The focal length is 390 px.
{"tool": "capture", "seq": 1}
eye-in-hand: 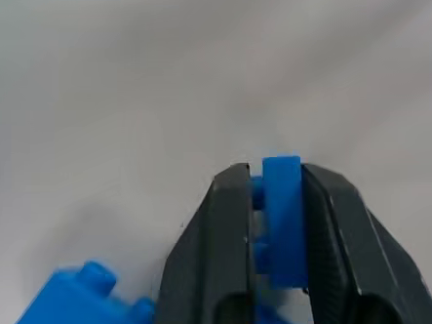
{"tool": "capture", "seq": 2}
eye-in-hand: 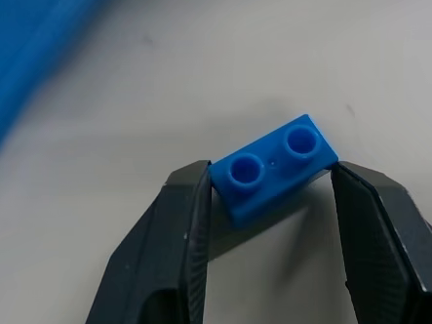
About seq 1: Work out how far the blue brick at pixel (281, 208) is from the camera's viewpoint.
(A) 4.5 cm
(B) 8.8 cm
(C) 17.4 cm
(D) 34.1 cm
B
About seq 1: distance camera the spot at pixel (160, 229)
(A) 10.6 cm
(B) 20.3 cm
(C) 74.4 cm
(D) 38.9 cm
A
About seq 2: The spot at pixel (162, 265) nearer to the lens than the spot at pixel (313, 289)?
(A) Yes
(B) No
A
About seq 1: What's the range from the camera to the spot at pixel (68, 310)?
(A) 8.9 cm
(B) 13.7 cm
A
